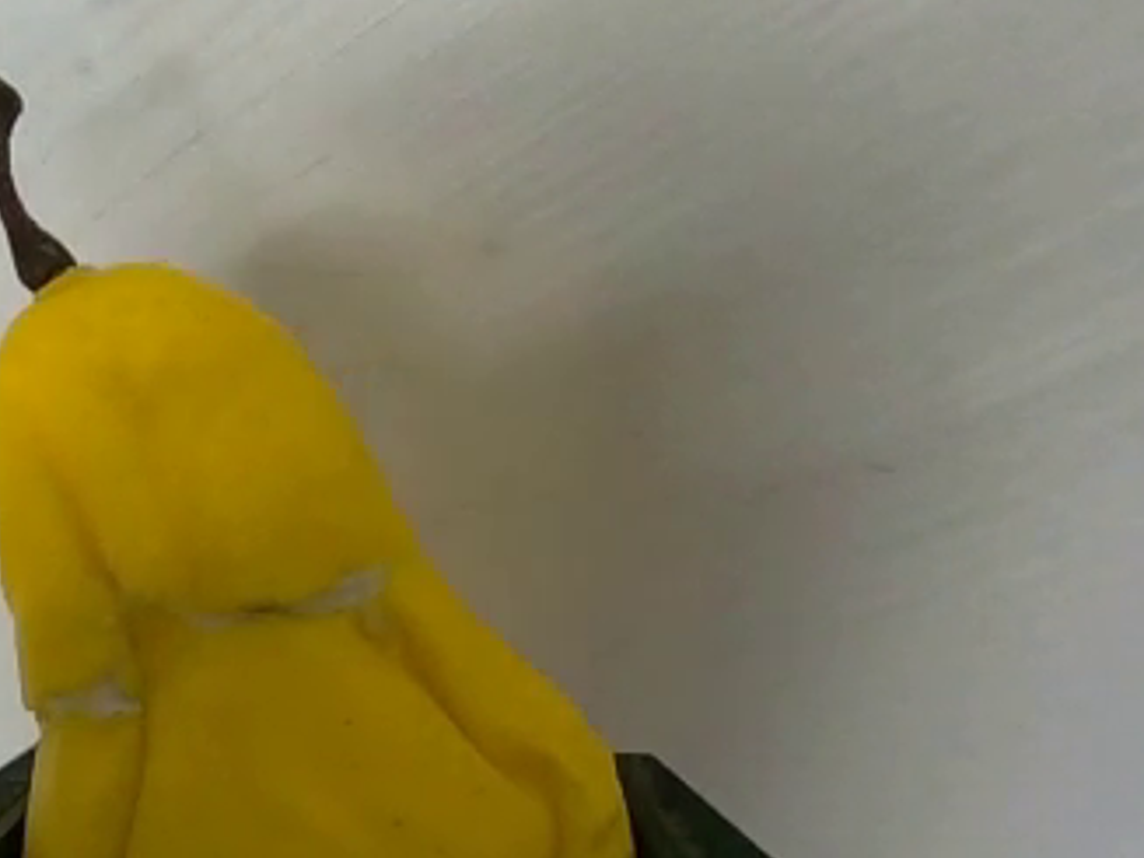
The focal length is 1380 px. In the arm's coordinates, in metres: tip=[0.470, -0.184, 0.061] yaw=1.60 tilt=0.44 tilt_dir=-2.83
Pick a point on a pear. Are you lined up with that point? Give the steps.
Pear: at (264, 828)
Going straight down, the gripper lands at: (344, 780)
Offset right in the image ≈ 0.001 m
Offset up in the image ≈ 0.020 m (measured in the arm's xy plane; from this camera angle, the point appears below the landing spot)
Image right, in the arm's axes = (cos(yaw), sin(yaw)) = (cos(1.60), sin(1.60)) = (-0.029, 1.000)
Image up, in the arm's axes = (-sin(yaw), cos(yaw)) = (-1.000, -0.029)
Move = offset right × image right + offset up × image up = 0.001 × (-0.029, 1.000) + 0.020 × (-1.000, -0.029) = (-0.020, 0.000) m
New position = tip + move = (0.470, -0.184) + (-0.020, 0.000) = (0.450, -0.184) m
Length of the move = √((-0.020)² + 0.000²) = 0.02000 m
Lined up (within 0.02 m)? 0.02000 ≥ 0.02, so no
